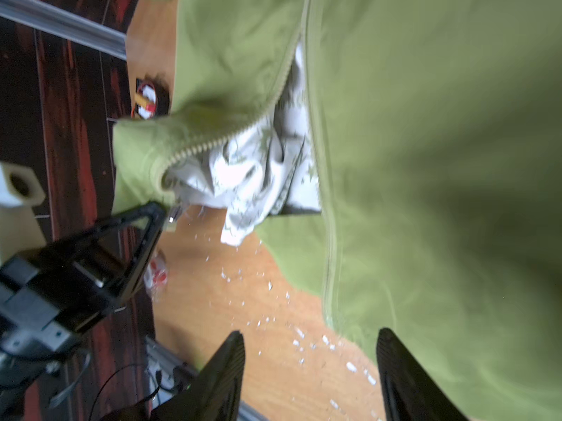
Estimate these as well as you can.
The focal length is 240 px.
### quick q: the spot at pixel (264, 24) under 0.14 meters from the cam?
no

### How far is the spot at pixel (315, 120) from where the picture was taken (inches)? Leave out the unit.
6.5

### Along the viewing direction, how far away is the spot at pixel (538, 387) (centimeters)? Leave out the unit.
9.9

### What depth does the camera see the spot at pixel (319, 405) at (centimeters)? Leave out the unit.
22.8

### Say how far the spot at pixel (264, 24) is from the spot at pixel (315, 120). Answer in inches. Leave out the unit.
3.8

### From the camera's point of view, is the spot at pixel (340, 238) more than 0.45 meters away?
no

